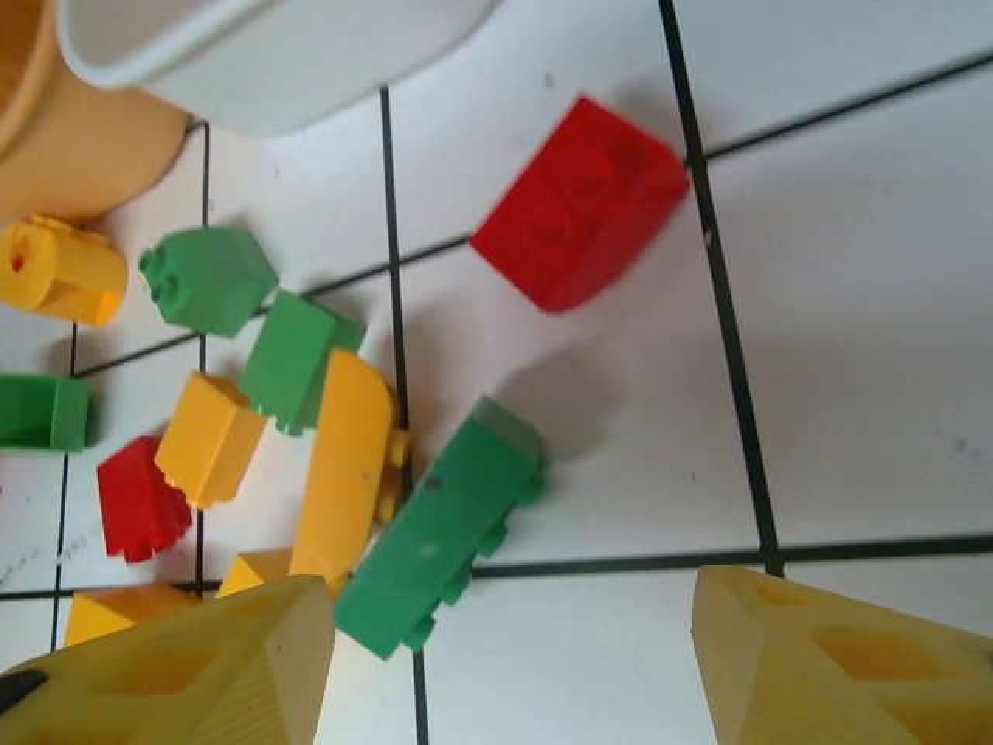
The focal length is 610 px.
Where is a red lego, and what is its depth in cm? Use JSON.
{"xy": [579, 221], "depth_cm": 14.8}
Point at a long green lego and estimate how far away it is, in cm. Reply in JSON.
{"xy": [442, 544], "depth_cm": 14.4}
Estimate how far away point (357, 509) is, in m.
0.160
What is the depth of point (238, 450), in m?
0.218
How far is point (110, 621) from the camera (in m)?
0.200
